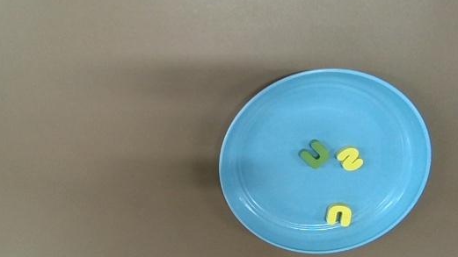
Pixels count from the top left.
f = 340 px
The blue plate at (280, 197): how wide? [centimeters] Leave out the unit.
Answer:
19.4
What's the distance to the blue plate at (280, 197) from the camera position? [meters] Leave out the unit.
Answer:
0.373
